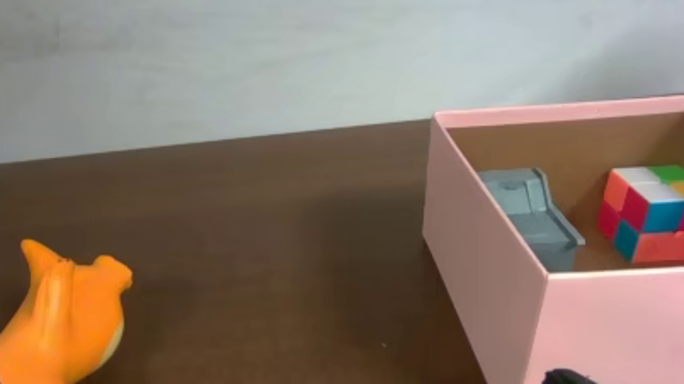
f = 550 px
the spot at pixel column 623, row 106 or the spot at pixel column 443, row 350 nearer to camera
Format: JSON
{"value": "spot at pixel column 443, row 350"}
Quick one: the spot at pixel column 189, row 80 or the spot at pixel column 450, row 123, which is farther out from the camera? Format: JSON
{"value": "spot at pixel column 189, row 80"}
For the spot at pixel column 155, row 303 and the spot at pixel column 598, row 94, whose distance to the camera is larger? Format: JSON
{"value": "spot at pixel column 598, row 94"}
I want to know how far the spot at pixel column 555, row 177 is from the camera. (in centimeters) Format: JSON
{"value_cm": 42.4}
